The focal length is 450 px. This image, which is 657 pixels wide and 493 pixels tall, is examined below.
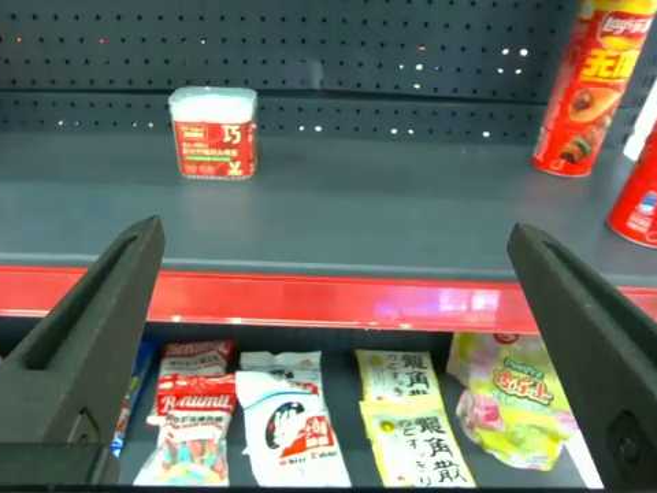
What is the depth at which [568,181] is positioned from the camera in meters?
0.532

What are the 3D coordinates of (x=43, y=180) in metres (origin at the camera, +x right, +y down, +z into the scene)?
(-0.308, -0.072, 0.472)

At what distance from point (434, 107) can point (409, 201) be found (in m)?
0.195

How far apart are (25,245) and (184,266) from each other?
141 millimetres

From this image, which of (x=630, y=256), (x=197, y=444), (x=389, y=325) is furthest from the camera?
(x=197, y=444)

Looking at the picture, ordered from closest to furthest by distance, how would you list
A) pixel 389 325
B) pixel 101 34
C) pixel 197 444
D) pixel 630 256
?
pixel 389 325
pixel 630 256
pixel 101 34
pixel 197 444

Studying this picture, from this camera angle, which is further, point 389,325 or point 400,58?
point 400,58

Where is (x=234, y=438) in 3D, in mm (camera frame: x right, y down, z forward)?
(-140, 288, 664)

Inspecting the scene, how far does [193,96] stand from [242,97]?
51 millimetres

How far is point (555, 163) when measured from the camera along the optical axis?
0.539 metres

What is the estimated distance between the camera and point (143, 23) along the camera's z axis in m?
0.539

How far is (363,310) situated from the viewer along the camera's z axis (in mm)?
354

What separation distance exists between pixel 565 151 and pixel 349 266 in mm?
327

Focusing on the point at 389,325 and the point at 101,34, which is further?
the point at 101,34

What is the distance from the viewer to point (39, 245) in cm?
36.7

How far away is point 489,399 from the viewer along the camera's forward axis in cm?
66.1

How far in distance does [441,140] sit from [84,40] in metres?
0.475

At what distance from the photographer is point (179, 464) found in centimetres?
60.8

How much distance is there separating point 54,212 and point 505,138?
55.4 centimetres

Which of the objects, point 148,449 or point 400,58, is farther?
point 148,449

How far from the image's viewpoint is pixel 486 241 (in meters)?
0.409

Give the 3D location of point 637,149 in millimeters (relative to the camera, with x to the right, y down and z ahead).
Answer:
(403, -126, 609)

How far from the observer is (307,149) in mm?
576
